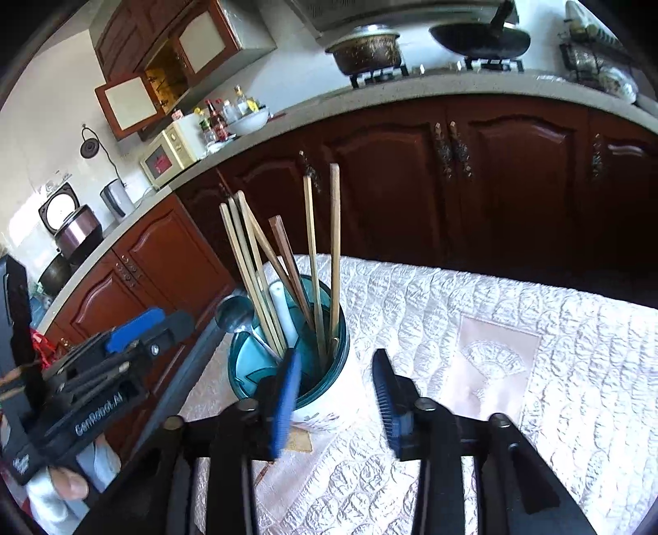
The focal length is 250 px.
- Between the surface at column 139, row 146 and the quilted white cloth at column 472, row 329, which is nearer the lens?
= quilted white cloth at column 472, row 329
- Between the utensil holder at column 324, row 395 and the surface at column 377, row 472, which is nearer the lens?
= utensil holder at column 324, row 395
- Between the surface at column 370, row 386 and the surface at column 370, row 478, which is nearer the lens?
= surface at column 370, row 478
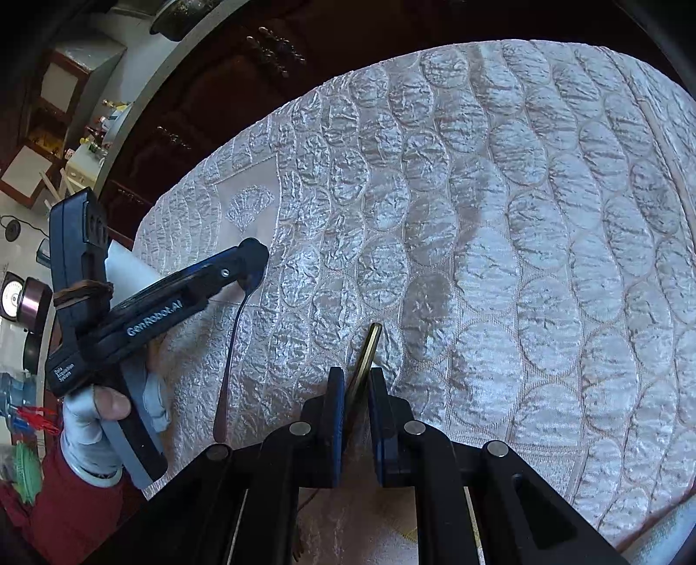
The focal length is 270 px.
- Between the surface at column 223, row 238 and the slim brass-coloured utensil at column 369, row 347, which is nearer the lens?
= slim brass-coloured utensil at column 369, row 347
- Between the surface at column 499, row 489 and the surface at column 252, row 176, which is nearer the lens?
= surface at column 499, row 489
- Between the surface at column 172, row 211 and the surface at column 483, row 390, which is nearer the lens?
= surface at column 483, row 390
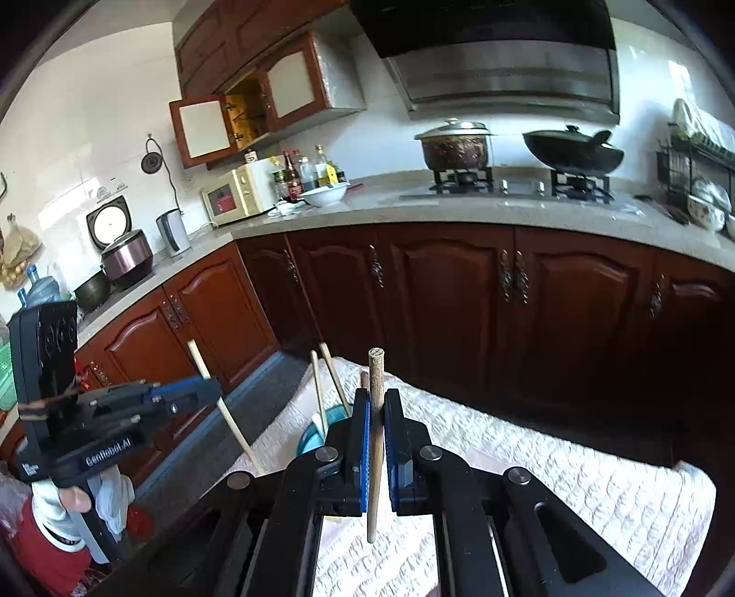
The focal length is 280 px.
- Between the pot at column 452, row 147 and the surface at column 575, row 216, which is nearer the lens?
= surface at column 575, row 216
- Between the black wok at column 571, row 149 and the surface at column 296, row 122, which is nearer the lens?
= black wok at column 571, row 149
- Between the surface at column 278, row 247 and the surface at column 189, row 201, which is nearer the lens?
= surface at column 278, row 247
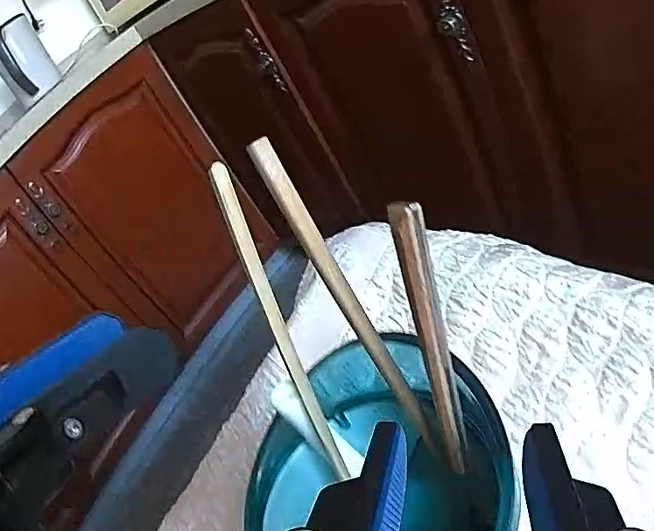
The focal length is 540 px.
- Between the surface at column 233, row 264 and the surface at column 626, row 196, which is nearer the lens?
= surface at column 626, row 196
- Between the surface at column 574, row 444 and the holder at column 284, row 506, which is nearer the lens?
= holder at column 284, row 506
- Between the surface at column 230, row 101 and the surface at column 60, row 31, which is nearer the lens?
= surface at column 230, row 101
